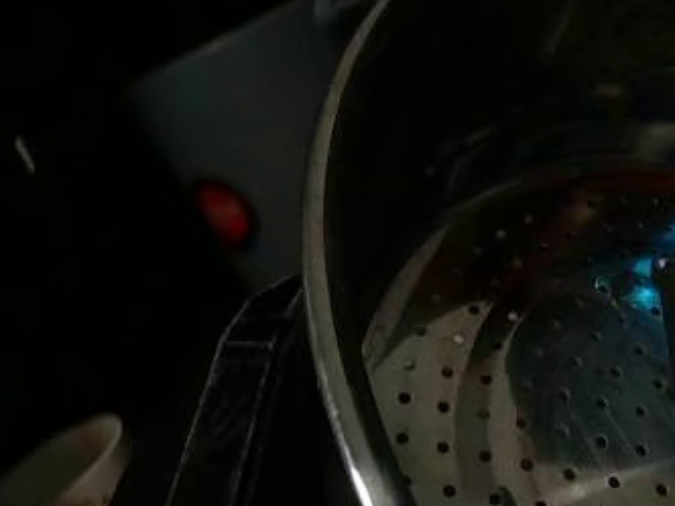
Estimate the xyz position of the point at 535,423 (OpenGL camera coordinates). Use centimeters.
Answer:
(3.3, -2.9, -13.7)

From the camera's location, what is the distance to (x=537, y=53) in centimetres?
14.3

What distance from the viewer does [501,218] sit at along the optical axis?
6.14 inches

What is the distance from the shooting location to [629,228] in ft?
0.52

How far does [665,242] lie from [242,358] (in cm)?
10.9

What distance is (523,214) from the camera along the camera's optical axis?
0.516ft

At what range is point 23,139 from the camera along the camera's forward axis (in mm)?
499

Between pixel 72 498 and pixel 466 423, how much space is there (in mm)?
348

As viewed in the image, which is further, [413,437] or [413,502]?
[413,437]

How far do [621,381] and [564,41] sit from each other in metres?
0.06

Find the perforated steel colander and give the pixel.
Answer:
[604,358]

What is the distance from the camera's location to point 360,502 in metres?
0.07

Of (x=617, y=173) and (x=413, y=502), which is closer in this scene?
(x=413, y=502)

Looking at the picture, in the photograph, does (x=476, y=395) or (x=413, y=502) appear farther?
(x=476, y=395)

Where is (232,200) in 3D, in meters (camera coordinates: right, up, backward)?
(-0.054, 0.028, -0.440)

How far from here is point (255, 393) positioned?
7.4 centimetres

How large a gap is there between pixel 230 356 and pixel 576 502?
0.245 feet

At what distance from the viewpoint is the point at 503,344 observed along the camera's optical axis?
14.5cm
